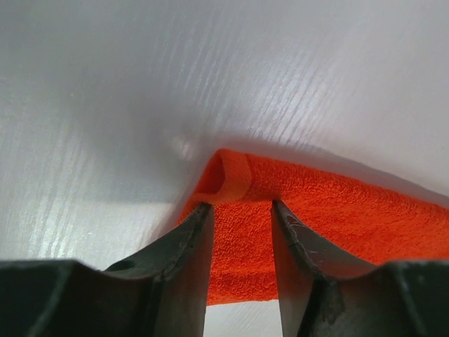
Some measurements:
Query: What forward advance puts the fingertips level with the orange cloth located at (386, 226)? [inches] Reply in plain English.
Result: The orange cloth located at (386, 226): 1.2 inches.
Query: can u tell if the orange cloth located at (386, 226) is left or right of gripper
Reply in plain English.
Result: Right, judging by the image.
